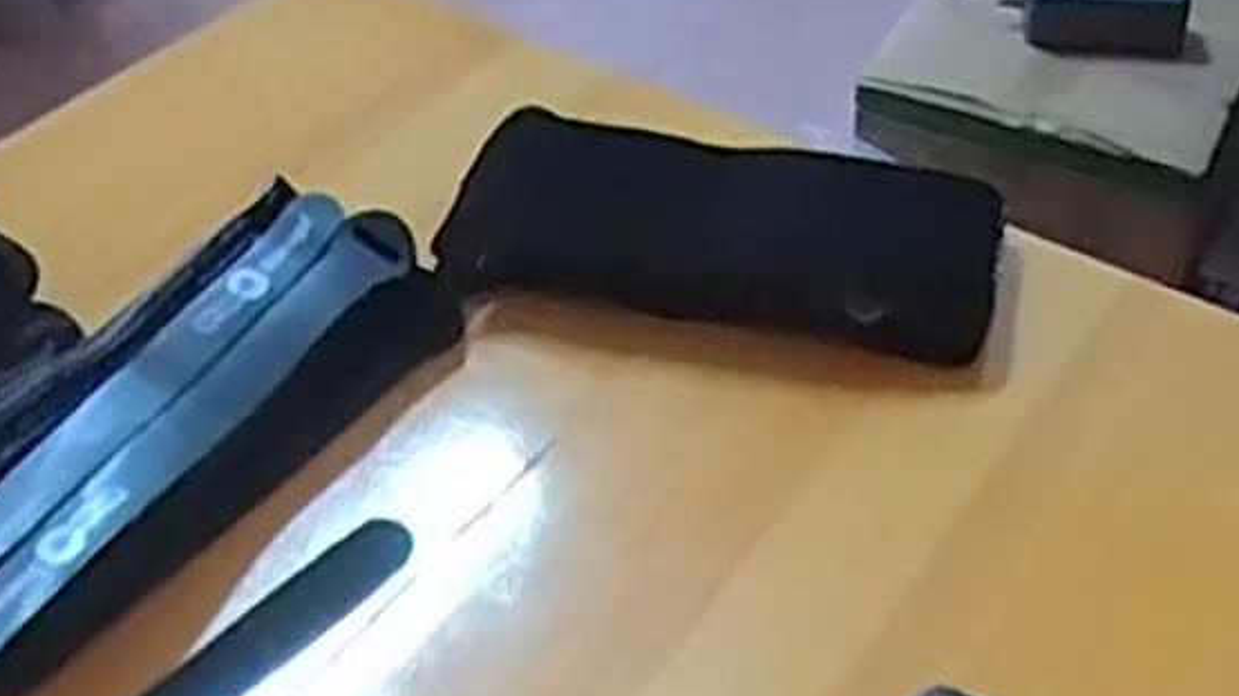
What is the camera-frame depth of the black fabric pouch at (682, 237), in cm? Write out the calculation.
Opposite edges: (457, 193), (998, 273)
Physical size across the view ~ 20.6 cm
Size in pixels = sqrt((998 - 457)**2 + (273 - 193)**2) = 547 px
Focal length ~ 1560 px
Depth = focal length * physical size / size in pixels = 1560 * 20.6 / 547 = 58.7 cm
